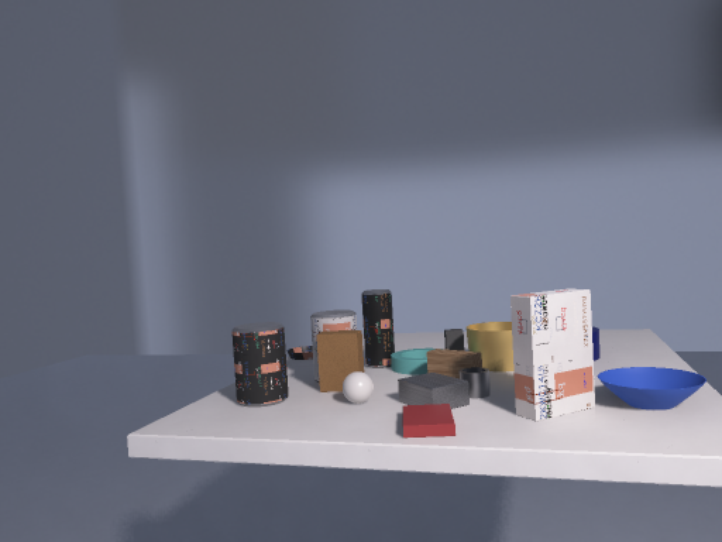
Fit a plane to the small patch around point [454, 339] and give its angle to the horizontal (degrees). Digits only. 90
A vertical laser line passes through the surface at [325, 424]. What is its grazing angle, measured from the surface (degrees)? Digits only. 90
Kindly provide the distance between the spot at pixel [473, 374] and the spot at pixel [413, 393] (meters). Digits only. 0.088
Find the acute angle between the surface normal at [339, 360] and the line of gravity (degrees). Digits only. 90
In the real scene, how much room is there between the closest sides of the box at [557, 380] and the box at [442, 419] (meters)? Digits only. 0.079
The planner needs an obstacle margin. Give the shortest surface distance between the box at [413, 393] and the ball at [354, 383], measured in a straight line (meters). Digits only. 0.035
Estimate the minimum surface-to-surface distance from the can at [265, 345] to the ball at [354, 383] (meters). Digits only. 0.087
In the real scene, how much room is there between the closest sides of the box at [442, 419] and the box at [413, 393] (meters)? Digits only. 0.006
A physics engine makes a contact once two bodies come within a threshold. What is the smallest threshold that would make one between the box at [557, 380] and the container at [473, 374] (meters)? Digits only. 0.089
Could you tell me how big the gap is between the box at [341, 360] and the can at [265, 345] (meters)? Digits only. 0.050
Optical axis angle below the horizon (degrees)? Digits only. 3
